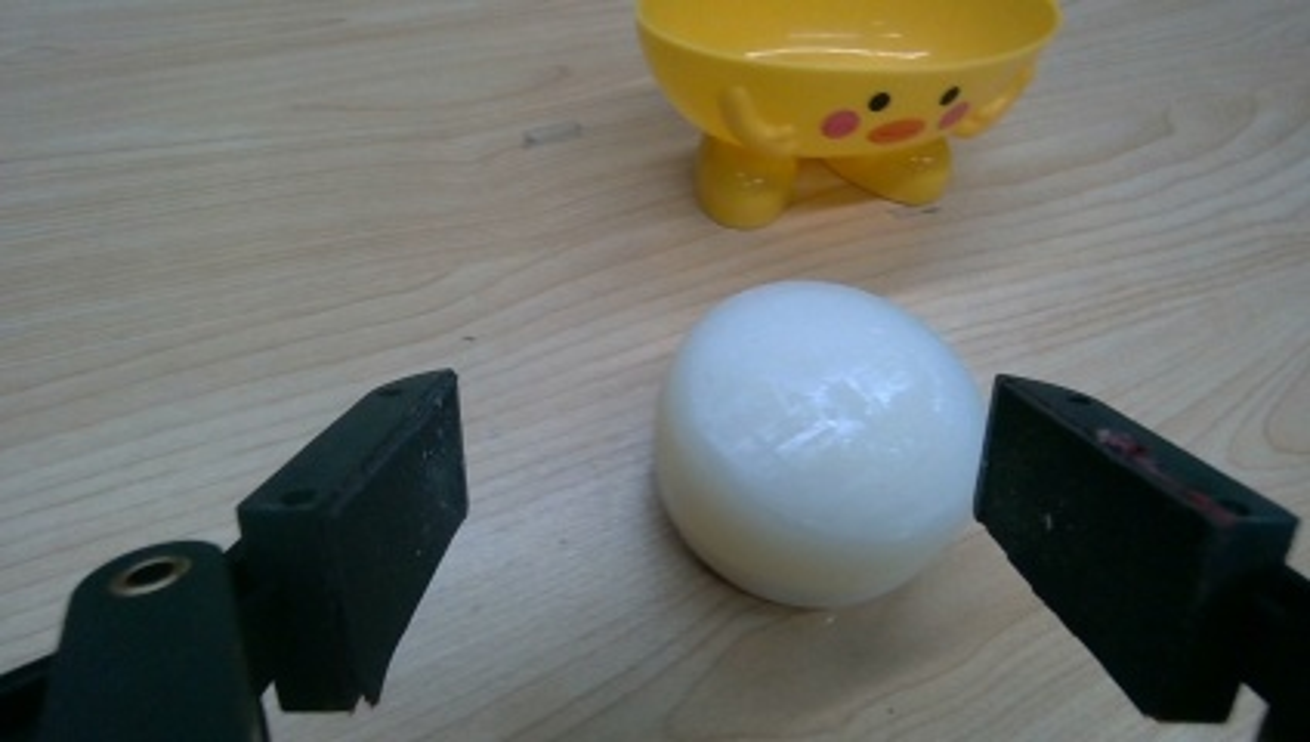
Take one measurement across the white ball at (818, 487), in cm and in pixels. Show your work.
True size ≈ 6.4 cm
Endpoints: (818, 282), (818, 604)
Size in the image = 604 − 282 = 322 px
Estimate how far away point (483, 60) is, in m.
0.256
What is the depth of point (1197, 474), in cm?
6.5
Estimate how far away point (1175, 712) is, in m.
0.064
